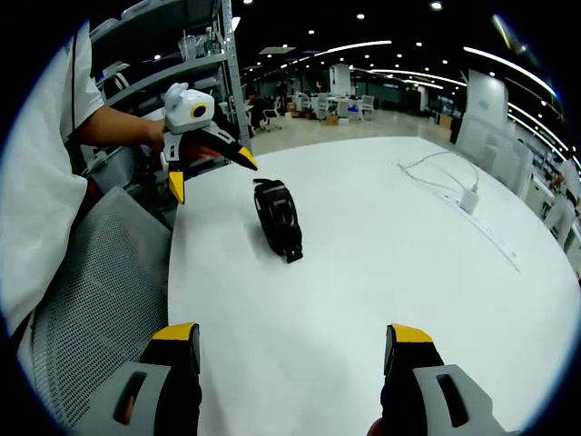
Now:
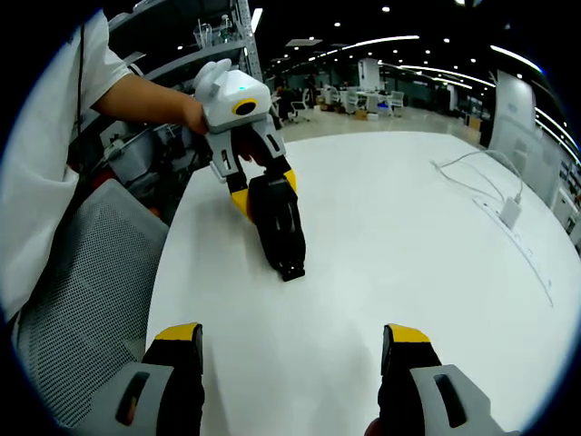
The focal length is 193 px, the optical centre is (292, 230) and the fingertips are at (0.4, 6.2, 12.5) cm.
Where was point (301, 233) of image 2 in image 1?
[298, 227]
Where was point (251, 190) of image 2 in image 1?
[256, 193]
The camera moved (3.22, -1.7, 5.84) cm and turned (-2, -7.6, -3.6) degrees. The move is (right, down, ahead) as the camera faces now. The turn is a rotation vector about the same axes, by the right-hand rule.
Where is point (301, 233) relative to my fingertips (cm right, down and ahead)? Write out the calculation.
Same point in image 1: (298, 227)
Lens distortion: small
Without the rotation = (298, 227) rotated by (2, 7.6, 3.6) degrees = (324, 221)
Disparity in x = 324 − 301 = 23 px
Pixels from centre = 324 − 292 = 32 px
Depth = (focal length × move right − pixels from centre × move ahead) ÷ disparity = (193 × 3.22 − 32 × 5.84) ÷ 23 = (621.46 − 186.88) ÷ 23 = 434.58 ÷ 23 = 18.9 cm
Right of the camera = (x − centre x) × depth ÷ focal length = (301 − 292) × 18.9 ÷ 193 = 0.9 cm
Down from the camera = (y − centre y) × depth ÷ focal length = (233 − 230) × 18.9 ÷ 193 = 0.3 cm
Offset = (right, down, depth) − fingertips = (0.9, 0.3, 18.9) − (0.4, 6.2, 12.5) = (0.5, -5.9, 6.4) cm
Would the fingertips close on that exact spot? no
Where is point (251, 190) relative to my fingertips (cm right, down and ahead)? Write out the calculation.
Same point in image 1: (256, 193)
Lens distortion: small
Without the rotation = (256, 193) rotated by (2, 7.6, 3.6) degrees = (284, 185)
Disparity in x = 284 − 251 = 33 px
Pixels from centre = 284 − 292 = -8 px
Depth = (focal length × move right − pixels from centre × move ahead) ÷ disparity = (193 × 3.22 − (-8) × 5.84) ÷ 33 = (621.46 − (-46.72)) ÷ 33 = 668.18 ÷ 33 = 20.2 cm
Right of the camera ≈ -4.5 cm
Down from the camera ≈ -4.4 cm
Offset = (right, down, depth) − fingertips = (-4.5, -4.4, 20.2) − (0.4, 6.2, 12.5) = (-4.9, -10.6, 7.7) cm
Would the fingertips close on that exact spot? no
